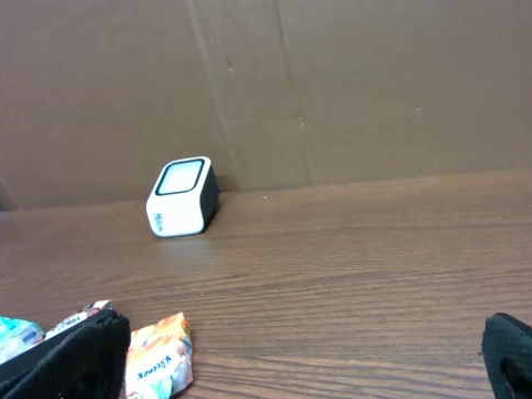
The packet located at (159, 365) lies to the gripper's left.
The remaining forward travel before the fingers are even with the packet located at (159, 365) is 14.0 centimetres.
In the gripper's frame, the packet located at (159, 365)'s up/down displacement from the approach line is 17.9 centimetres down.
